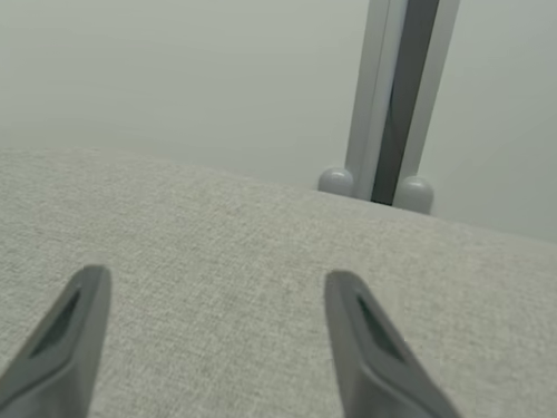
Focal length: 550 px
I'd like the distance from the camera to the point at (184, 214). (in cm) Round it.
The camera depth at the point at (184, 214) is 25 cm.

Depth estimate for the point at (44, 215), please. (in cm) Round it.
Relative to the camera, the point at (44, 215) sits at a depth of 24 cm.

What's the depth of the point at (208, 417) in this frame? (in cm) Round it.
The camera sees the point at (208, 417) at a depth of 14 cm.

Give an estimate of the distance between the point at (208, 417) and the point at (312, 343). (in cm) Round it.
Between the point at (208, 417) and the point at (312, 343), the distance is 5 cm.

